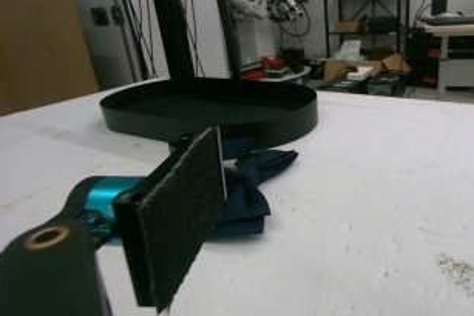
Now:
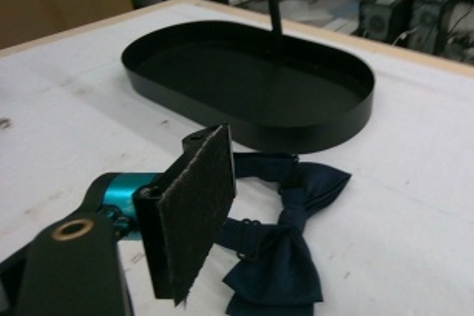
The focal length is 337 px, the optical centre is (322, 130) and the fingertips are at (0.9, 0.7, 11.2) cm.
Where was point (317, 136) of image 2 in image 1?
[270, 135]
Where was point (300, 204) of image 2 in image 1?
[253, 165]
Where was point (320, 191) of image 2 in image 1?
[271, 158]
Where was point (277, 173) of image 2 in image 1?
[235, 151]
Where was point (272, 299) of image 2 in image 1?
[226, 216]
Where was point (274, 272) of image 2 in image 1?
[228, 203]
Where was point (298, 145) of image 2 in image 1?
[256, 142]
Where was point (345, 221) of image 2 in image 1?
[292, 182]
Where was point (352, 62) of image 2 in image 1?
[300, 91]
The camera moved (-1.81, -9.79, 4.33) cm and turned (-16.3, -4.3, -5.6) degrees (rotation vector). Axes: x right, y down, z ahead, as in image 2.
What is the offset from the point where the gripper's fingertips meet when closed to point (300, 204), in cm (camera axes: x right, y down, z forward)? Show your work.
Match in image 1: (253, 165)
Lens distortion: small
Without the rotation = (253, 165) rotated by (16.3, 4.3, 5.6) degrees = (280, 63)
Shift in y = 63 - 204 = -141 px
Pixels from centre = 63 - 130 = -67 px
Depth = (focal length × move down - pixels from centre × move ahead) / shift = (337 × (-9.79) - (-67) × 4.33) / (-141) = (-3299.23 - (-290.11)) / (-141) = -3009.12 / (-141) = 21.3 cm
Right of the camera = (x - centre x) × depth / focal length = (300 - 322) × 21.3 / 337 = -1.4 cm
Down from the camera = (y - centre y) × depth / focal length = (204 - 130) × 21.3 / 337 = 4.7 cm
From the fingertips = (right, down, depth) - fingertips = (-1.4, 4.7, 21.3) - (0.9, 0.7, 11.2) = (-2.3, 4.0, 10.1) cm
Would closing now pinch that exact spot? no
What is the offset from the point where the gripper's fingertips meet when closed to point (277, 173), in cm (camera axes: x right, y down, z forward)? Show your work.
Match in image 1: (235, 151)
Lens distortion: small
Without the rotation = (235, 151) rotated by (16.3, 4.3, 5.6) degrees = (263, 47)
Shift in y = 47 - 173 = -126 px
Pixels from centre = 47 - 130 = -83 px
Depth = (focal length × move down - pixels from centre × move ahead) / shift = (337 × (-9.79) - (-83) × 4.33) / (-126) = (-3299.23 - (-359.39)) / (-126) = -2939.84 / (-126) = 23.3 cm
Right of the camera = (x - centre x) × depth / focal length = (277 - 322) × 23.3 / 337 = -3.1 cm
Down from the camera = (y - centre y) × depth / focal length = (173 - 130) × 23.3 / 337 = 3.0 cm
From the fingertips = (right, down, depth) - fingertips = (-3.1, 3.0, 23.3) - (0.9, 0.7, 11.2) = (-4.0, 2.3, 12.1) cm
Would closing now pinch that exact spot? no
